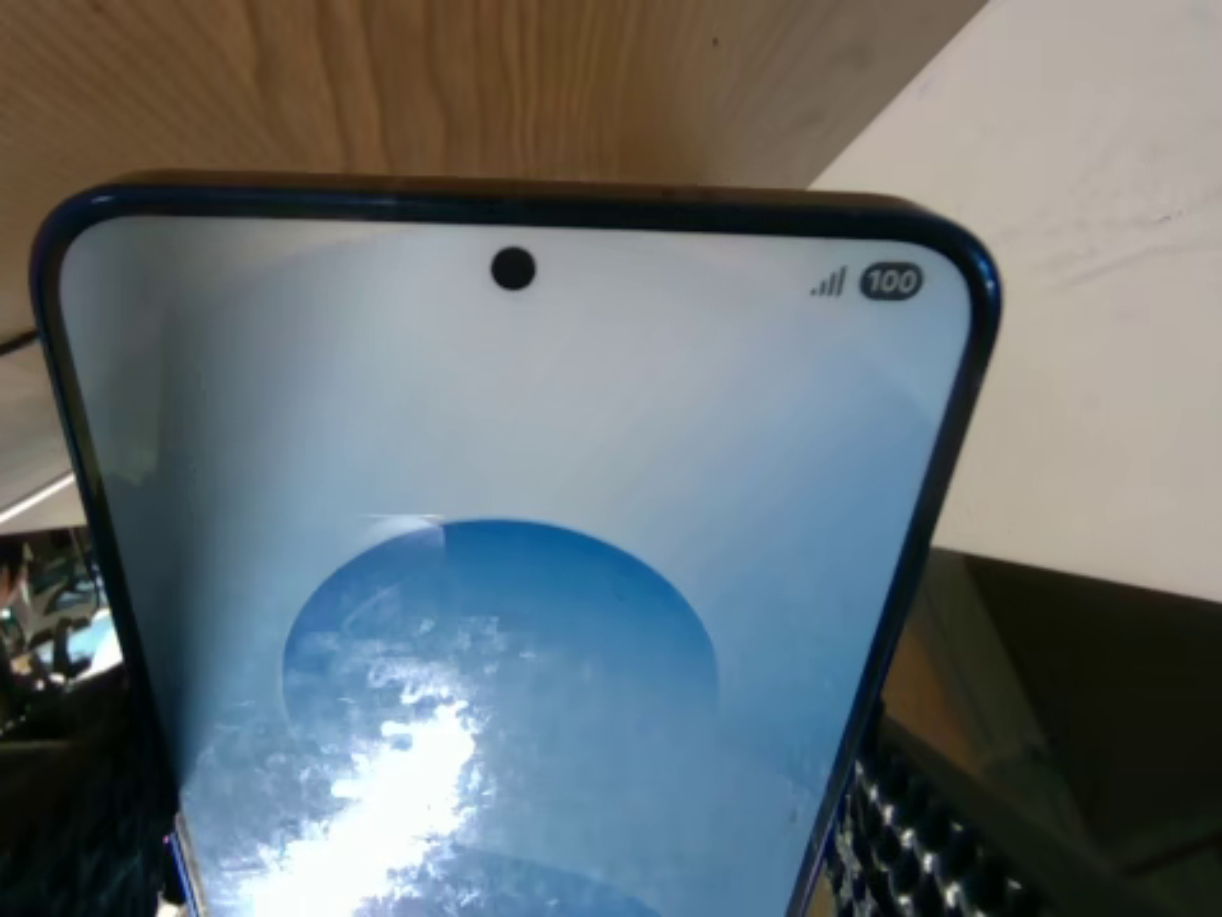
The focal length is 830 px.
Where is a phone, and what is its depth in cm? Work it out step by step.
Pixel: (518, 434)
Edge pixels: (98, 545), (925, 545)
Size in pixels = 925 - 98 = 827 px
True size ≈ 7.4 cm
Distance = focal length × true size / size in pixels = 830 × 7.4 / 827 = 7.4 cm
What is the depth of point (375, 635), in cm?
7.9
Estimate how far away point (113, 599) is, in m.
0.078
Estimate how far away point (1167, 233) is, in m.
0.396
